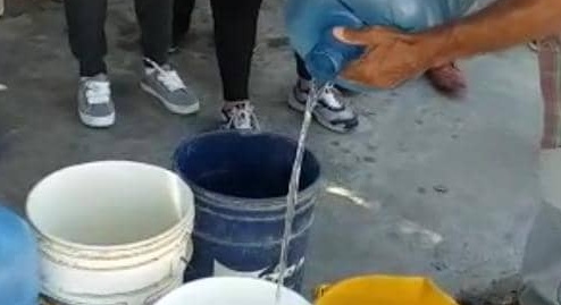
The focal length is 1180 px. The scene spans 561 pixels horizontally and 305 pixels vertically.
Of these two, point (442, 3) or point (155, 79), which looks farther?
point (155, 79)

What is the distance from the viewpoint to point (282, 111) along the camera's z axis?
355 cm

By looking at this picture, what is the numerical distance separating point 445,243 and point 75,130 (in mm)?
1084

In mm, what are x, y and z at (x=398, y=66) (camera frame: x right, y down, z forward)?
(194, -142, 1948)

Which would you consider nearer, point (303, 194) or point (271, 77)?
point (303, 194)

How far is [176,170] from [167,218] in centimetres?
11

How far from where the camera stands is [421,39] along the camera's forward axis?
192cm

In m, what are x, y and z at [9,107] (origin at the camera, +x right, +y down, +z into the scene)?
(-0.79, -0.13, 3.43)

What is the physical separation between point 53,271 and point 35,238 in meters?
0.06

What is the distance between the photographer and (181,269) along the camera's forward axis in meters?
2.05

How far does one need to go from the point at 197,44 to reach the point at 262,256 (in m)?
1.80

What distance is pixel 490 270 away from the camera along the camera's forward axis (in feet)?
9.63

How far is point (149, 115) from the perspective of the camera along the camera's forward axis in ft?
11.3

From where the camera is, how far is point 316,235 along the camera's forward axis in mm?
3000

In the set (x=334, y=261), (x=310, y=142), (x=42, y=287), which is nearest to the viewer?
(x=42, y=287)

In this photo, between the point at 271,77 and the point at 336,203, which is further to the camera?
the point at 271,77

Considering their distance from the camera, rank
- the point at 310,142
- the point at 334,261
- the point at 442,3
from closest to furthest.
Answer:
1. the point at 442,3
2. the point at 334,261
3. the point at 310,142

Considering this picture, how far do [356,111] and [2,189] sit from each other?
44.6 inches

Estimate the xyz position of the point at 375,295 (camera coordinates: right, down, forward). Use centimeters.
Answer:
(18, 27, 228)

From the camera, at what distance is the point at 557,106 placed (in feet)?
6.89

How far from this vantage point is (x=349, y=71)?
201 centimetres

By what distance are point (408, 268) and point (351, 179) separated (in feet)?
1.41

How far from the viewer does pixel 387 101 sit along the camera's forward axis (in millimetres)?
3699
